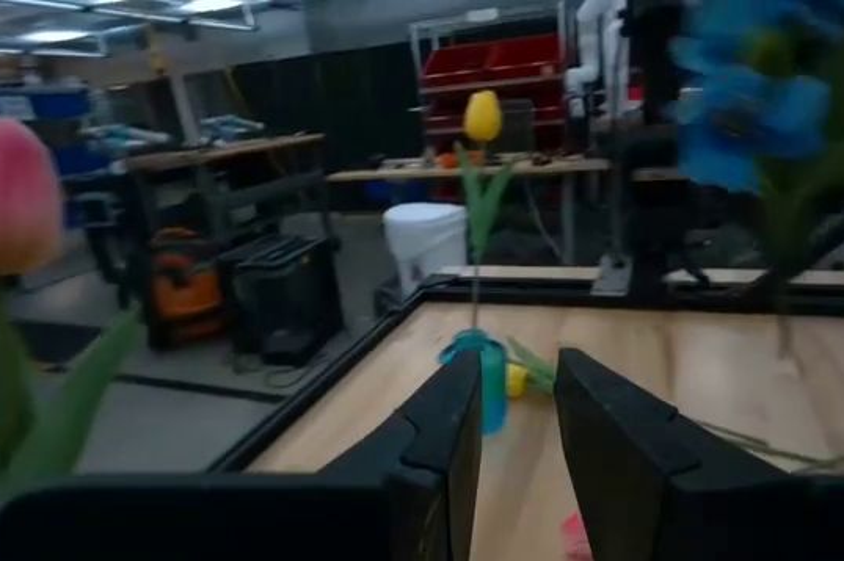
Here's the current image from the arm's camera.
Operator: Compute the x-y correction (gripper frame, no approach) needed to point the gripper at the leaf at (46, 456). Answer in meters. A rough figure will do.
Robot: It's 0.13 m to the left and 0.04 m down in the gripper's frame.
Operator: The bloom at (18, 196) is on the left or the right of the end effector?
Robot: Left, as far as I can tell.
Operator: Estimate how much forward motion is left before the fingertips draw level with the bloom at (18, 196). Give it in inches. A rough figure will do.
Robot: Around 2 in forward.
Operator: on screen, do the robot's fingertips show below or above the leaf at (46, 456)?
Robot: The robot's fingertips appear above the leaf at (46, 456) in the frame.
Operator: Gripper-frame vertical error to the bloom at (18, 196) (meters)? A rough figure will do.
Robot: The gripper should go 0.03 m up.
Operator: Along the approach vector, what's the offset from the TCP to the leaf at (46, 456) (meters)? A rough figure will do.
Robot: Something like 0.02 m.
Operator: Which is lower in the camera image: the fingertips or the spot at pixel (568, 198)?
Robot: The fingertips are lower in the camera image.
